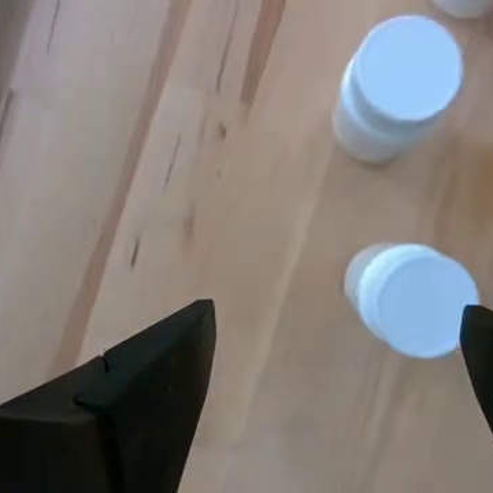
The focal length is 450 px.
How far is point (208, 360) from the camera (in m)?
0.099
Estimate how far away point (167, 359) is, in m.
0.076
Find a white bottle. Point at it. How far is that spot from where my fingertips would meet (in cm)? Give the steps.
Where the fingertips would meet: at (347, 329), depth ≈ 11.0 cm
White bottle: at (404, 70), depth ≈ 14.5 cm
Forward = object depth - fingertip depth = 14.5 - 11.0 = 3.5 cm
Right of the fingertips ≈ 2.2 cm
Down from the fingertips ≈ -7.8 cm
Distance = √(forward² + right² + down²) = √(3.5² + 2.2² + (-7.8)²) = 8.8 cm
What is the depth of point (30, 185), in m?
0.213
